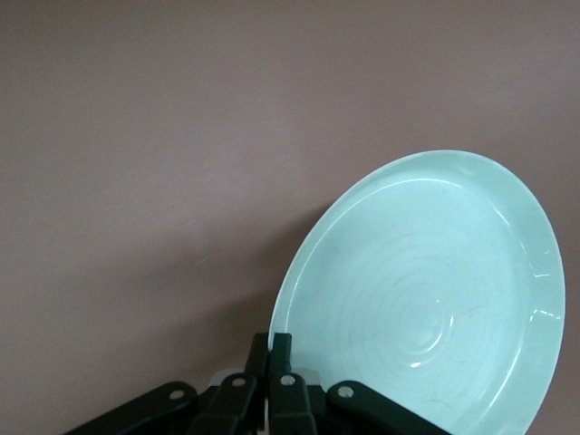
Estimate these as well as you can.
**Check the photo: how much farther is the spot at (425, 127) than the spot at (481, 197)? (in cm) Return JSON.**
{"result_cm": 10.4}

**Check the photo: how much farther is the green plate at (426, 290) than the spot at (355, 384)? (in cm) Return JSON.**
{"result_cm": 6.8}

**Check the photo: how much farther is the spot at (226, 59) than the spot at (548, 308)? (in cm) Return JSON.**
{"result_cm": 6.0}

**What depth would a depth sensor at the camera report for the counter at (182, 136)? (in cm) Return JSON.**
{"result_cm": 25.2}

